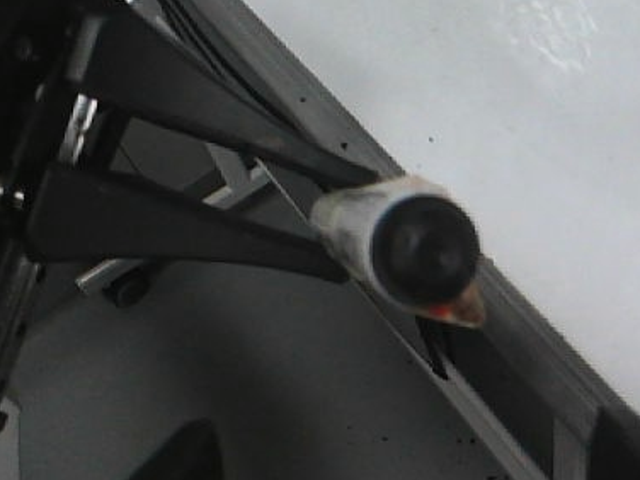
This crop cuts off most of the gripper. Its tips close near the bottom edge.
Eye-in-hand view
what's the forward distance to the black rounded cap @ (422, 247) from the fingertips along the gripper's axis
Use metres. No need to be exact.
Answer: 0.02
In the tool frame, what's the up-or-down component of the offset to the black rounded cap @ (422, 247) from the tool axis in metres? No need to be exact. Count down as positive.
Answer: -0.03
